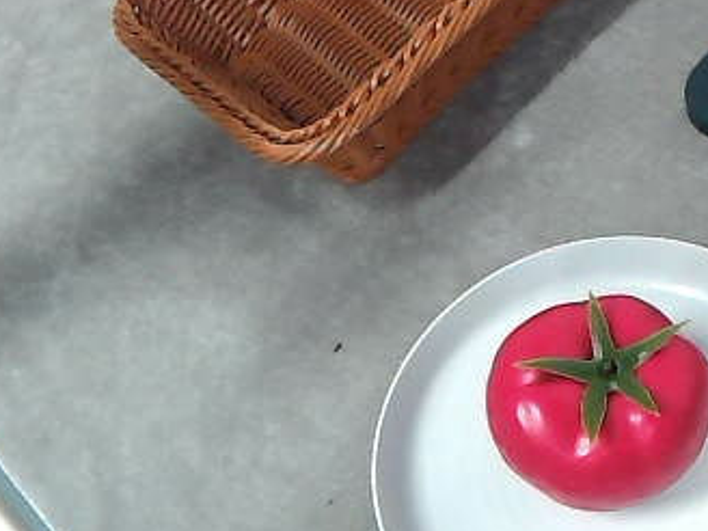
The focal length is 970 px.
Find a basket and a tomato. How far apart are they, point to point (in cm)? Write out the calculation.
Basket: at (320, 63), depth ≈ 53.0 cm
Tomato: at (598, 424), depth ≈ 33.0 cm
Gap across the image ≈ 22.9 cm
Depth gap = 53.0 − 33.0 = 20.0 cm
Distance = √(gap across the image² + depth gap²) = √(22.9² + 20.0²) = 30.4 cm
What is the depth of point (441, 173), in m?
0.482
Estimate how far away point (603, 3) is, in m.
0.498
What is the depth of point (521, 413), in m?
0.341
